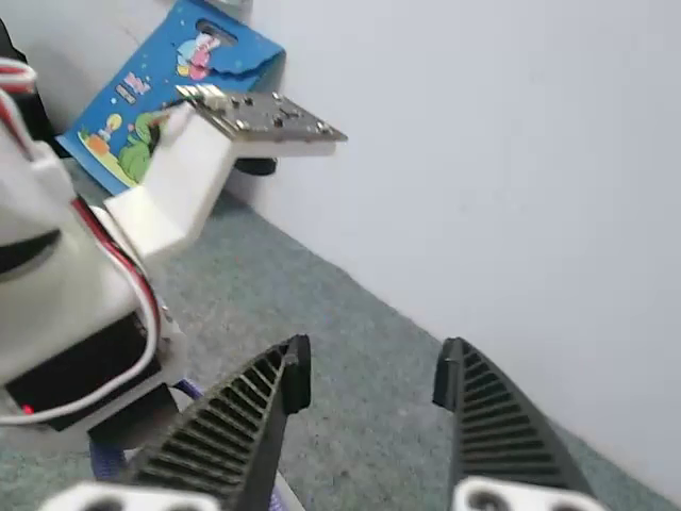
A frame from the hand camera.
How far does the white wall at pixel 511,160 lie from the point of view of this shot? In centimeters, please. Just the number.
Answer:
46.0
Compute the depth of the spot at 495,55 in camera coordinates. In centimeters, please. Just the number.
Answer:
44.4
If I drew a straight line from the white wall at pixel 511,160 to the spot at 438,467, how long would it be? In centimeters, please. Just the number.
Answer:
28.7
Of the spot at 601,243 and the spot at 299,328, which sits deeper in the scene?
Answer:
spot at 299,328
